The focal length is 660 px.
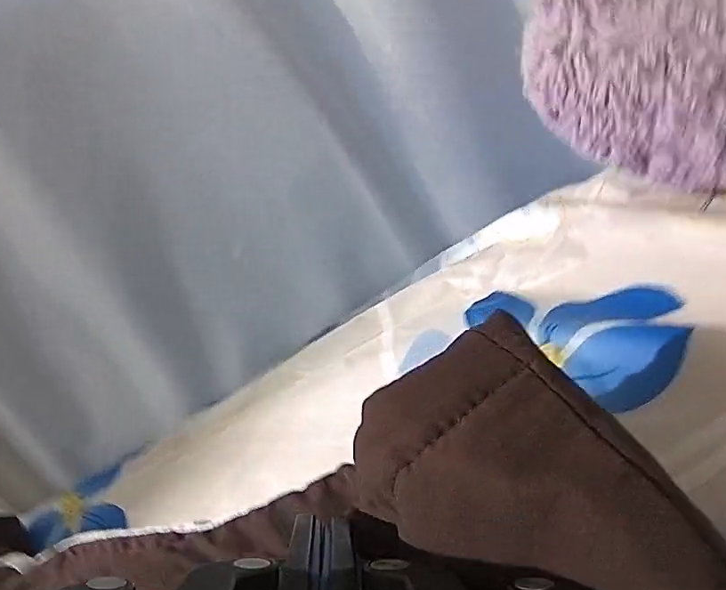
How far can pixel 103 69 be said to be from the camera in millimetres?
407

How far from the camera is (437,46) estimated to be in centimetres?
40.0

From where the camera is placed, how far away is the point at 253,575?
9.1 centimetres

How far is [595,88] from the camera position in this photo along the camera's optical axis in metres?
0.231

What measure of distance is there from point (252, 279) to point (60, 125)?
0.178m

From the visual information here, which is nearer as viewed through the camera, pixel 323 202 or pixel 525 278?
pixel 525 278

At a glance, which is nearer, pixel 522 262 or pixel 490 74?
pixel 522 262

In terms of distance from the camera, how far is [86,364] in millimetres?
475

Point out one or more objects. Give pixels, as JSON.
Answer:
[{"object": "garment", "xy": [536, 469]}]

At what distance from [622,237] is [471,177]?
0.229m

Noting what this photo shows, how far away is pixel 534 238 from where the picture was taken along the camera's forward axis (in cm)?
24.5

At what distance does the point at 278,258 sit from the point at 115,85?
167 mm

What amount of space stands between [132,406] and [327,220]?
0.693ft

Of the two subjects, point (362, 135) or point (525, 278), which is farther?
point (362, 135)

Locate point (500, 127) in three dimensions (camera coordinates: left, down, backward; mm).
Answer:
(-90, -111, -421)

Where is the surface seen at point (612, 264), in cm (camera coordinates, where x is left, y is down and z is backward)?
(-8.1, -1.1, -20.4)

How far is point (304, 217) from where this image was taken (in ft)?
1.471

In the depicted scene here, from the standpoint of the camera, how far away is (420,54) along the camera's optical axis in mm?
403
